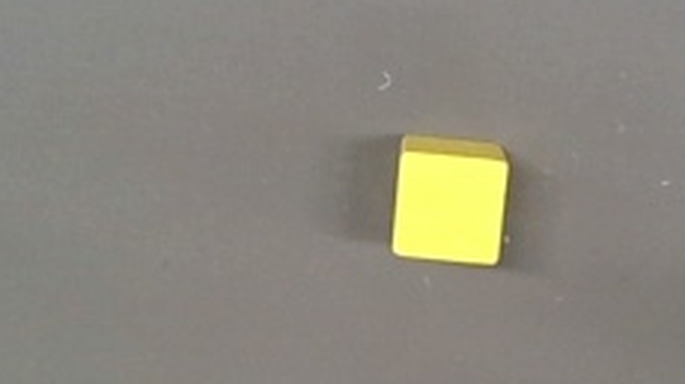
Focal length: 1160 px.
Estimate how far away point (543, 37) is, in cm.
56.8
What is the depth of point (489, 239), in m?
0.53
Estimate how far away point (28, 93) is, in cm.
58.0
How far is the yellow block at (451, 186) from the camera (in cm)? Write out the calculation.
True size ≈ 5.7 cm
Edge pixels: (445, 261), (456, 140)
Size in the image = sqrt((456 - 445)^2 + (261 - 140)^2) = 121 px
Depth = focal length * true size / size in the image = 1160 * 5.7 / 121 = 54.6 cm
